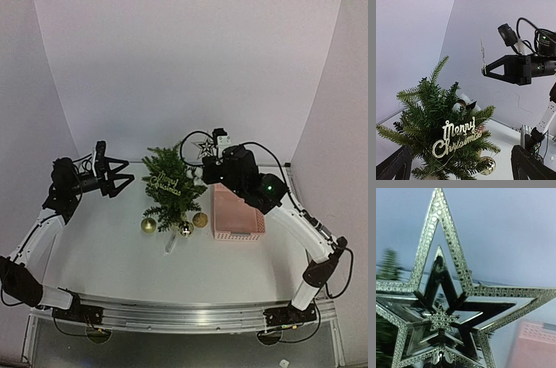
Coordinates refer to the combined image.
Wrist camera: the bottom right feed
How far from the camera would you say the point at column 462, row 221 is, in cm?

50.4 cm

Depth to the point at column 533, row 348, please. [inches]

18.7 in

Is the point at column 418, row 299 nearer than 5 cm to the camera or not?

no

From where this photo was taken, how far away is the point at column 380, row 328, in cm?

18.0 cm

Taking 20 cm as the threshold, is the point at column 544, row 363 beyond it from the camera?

yes

